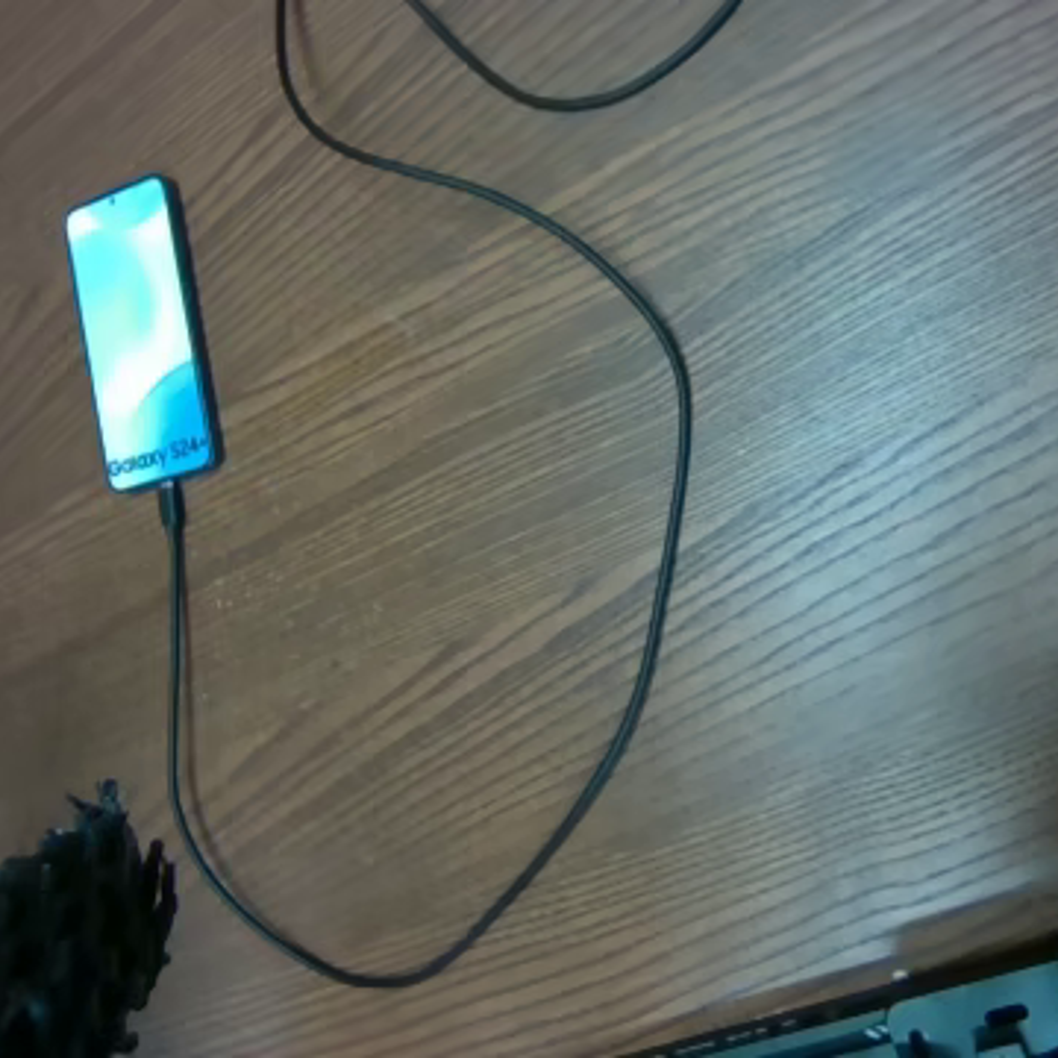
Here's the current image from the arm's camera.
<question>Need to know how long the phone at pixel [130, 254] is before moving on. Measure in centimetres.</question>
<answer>Estimated 15.8cm.</answer>
